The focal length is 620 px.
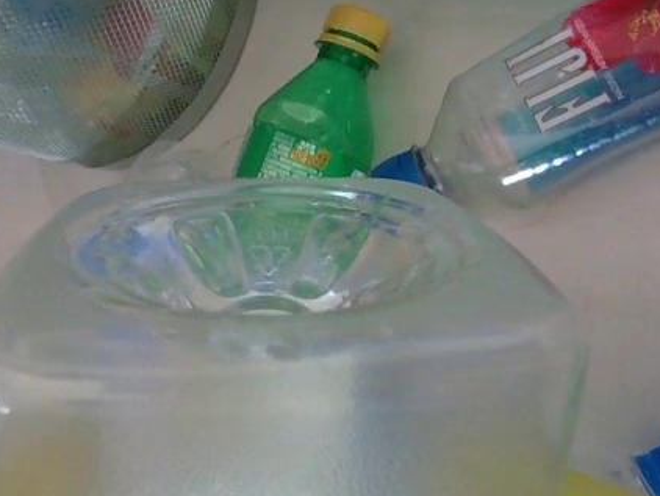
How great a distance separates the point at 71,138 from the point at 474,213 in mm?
221

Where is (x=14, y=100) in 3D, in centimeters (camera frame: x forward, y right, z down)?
(27.8, -15.0, -7.0)

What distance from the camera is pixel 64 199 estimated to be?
0.424 metres

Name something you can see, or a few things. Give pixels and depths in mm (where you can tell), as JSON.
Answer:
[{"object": "yellow cap", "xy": [355, 30], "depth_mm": 277}, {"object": "clear plastic bottle", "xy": [268, 402]}]

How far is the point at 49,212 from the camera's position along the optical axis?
43.0 cm

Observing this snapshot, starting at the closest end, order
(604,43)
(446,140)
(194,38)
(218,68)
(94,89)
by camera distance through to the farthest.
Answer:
1. (604,43)
2. (446,140)
3. (94,89)
4. (194,38)
5. (218,68)

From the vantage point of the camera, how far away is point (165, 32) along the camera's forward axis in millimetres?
304

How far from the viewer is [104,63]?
11.36 inches

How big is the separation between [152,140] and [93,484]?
34.0 cm

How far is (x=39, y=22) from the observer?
245 mm

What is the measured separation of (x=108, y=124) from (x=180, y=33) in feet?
0.220

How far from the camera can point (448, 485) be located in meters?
0.051

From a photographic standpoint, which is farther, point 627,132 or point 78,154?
point 78,154

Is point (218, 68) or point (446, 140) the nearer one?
point (446, 140)

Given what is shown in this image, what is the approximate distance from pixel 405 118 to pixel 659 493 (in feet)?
0.612

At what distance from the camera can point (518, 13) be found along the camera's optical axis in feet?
0.940

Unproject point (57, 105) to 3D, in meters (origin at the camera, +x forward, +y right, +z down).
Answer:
(0.297, -0.138, -0.072)

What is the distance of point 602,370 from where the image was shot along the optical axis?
0.258 metres
